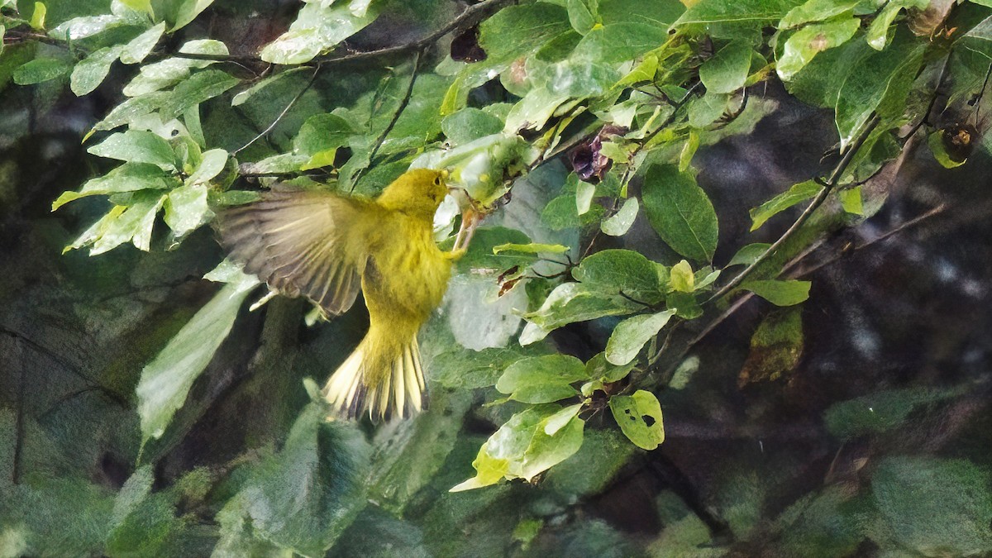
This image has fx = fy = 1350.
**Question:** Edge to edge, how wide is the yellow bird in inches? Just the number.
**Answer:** 2.9

